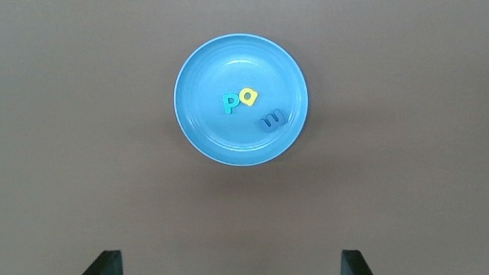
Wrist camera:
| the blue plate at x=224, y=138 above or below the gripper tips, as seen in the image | above |
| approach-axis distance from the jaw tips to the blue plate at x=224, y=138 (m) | 0.41 |
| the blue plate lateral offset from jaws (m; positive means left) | 0.04 |
